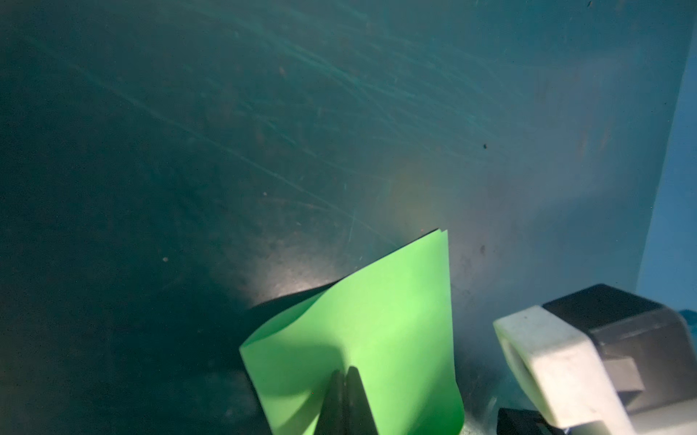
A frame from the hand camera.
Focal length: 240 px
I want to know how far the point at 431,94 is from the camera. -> around 3.9 inches
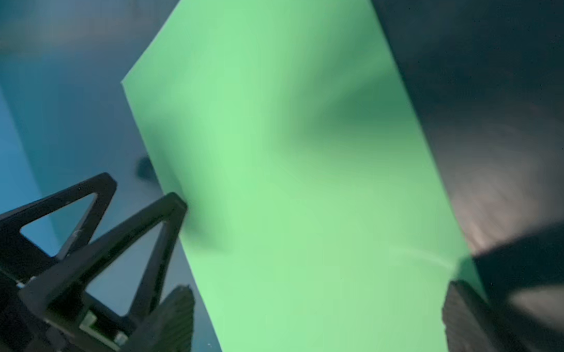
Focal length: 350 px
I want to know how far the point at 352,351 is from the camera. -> around 5.8 inches
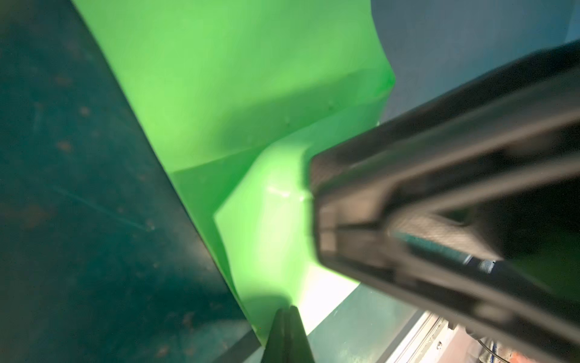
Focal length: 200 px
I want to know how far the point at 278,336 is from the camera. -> around 2.9 inches
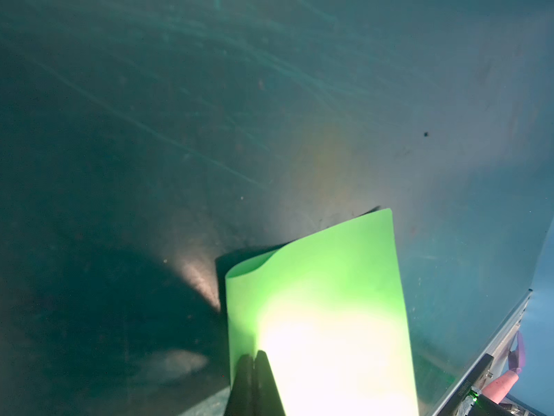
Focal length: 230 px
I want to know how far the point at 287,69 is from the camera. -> around 3.0 inches
